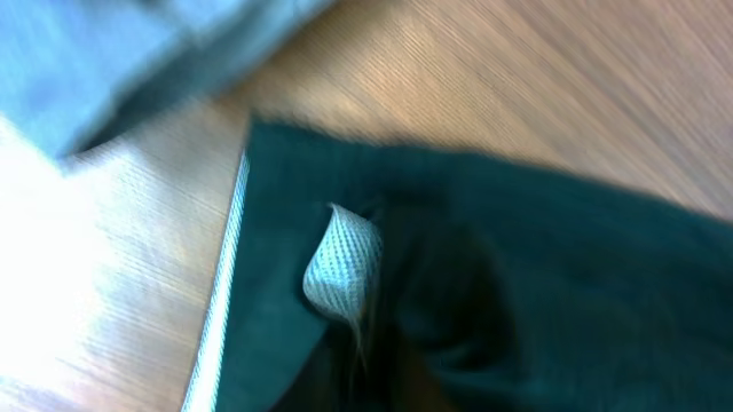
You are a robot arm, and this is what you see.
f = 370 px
Would the black fabric at (556, 285) need to be nudged right or left to be horizontally centred in the image?
Left
Quick check: is the pale grey garment at (341, 268) more than 3 inches wide? Answer yes or no.
No
Where the black fabric at (556, 285) is the reference, is the pale grey garment at (341, 268) right or left of it in the photo?
Left
